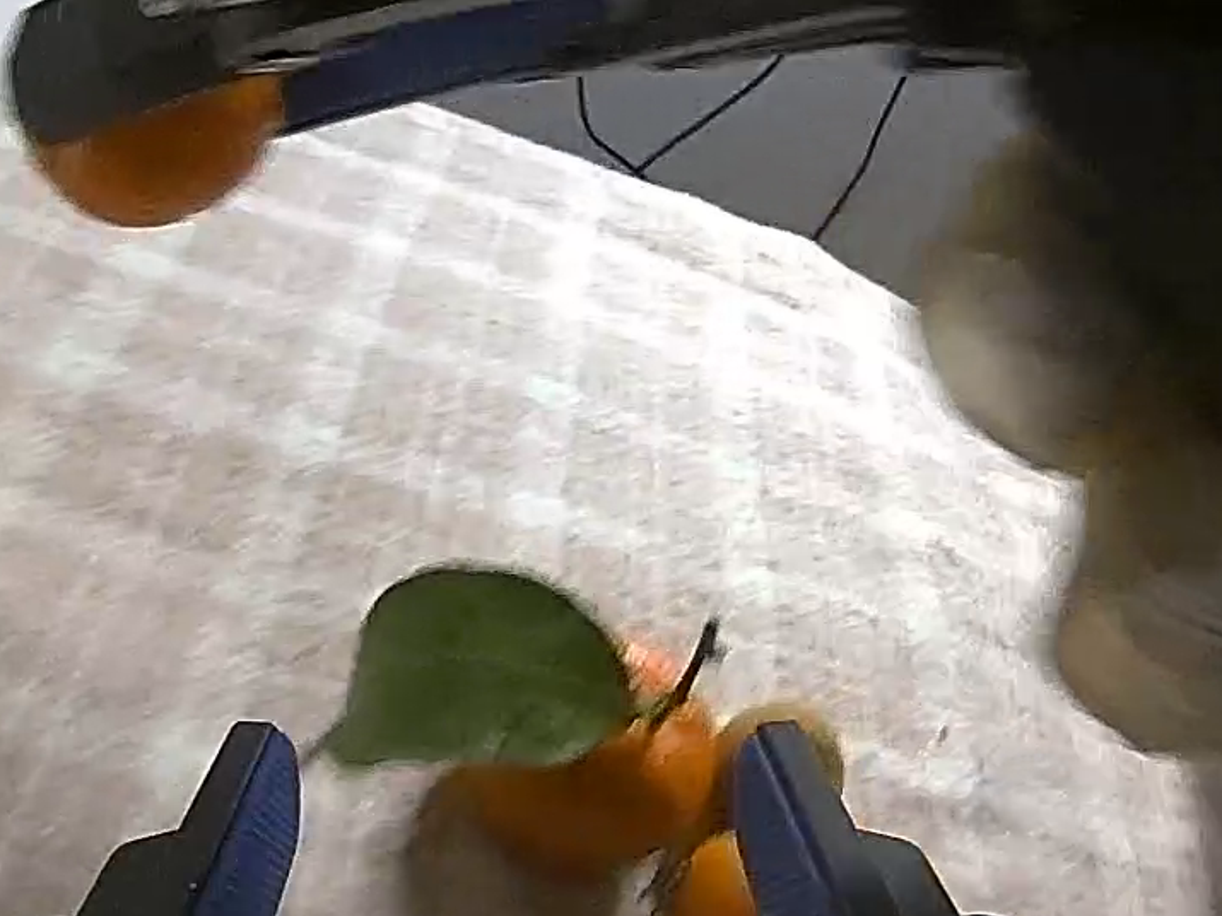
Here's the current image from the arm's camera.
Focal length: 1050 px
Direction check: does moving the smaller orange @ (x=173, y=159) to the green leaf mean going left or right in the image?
right
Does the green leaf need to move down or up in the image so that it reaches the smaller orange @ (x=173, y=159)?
up
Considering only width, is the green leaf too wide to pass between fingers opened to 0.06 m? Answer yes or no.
no
